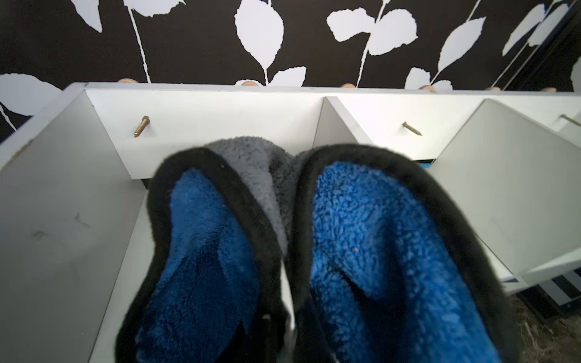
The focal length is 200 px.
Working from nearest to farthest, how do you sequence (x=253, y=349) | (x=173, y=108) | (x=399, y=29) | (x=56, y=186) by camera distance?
(x=253, y=349), (x=56, y=186), (x=173, y=108), (x=399, y=29)

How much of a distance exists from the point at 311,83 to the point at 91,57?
36.5 centimetres

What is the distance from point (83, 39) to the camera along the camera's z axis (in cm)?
29.0

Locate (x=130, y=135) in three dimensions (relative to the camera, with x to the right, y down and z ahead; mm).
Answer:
(-134, -33, 177)

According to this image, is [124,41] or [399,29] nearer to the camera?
[124,41]

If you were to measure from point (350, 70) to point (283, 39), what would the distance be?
15.4cm

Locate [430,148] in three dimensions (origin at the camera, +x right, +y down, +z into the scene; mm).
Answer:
(181, -33, 254)

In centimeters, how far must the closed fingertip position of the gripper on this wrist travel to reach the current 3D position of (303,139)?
14.4

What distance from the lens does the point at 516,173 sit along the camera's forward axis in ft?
0.647

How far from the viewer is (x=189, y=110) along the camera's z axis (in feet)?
0.563

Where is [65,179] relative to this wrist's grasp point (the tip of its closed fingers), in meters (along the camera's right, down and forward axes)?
(-0.147, -0.048, 0.041)

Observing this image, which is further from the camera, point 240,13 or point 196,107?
point 240,13

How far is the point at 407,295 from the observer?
6.9 cm

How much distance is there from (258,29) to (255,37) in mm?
12

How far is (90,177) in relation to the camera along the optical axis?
155 mm

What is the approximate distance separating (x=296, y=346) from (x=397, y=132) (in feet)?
0.740

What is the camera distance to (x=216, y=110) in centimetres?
17.5

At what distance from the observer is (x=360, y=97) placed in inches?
7.45

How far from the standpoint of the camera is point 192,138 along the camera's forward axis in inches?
7.42

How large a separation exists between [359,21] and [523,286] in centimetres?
40.5

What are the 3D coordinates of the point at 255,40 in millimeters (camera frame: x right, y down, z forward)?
(-50, -214, 343)

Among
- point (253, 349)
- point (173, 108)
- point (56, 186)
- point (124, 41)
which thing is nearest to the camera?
point (253, 349)

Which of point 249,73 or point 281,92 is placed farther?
point 249,73

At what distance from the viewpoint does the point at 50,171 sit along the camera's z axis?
0.125 m

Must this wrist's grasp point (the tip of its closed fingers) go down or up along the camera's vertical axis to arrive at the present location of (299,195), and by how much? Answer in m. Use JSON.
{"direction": "up", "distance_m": 0.044}

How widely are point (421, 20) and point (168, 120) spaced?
0.479 m

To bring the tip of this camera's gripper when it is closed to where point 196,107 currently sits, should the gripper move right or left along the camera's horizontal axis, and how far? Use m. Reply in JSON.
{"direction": "left", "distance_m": 0.074}
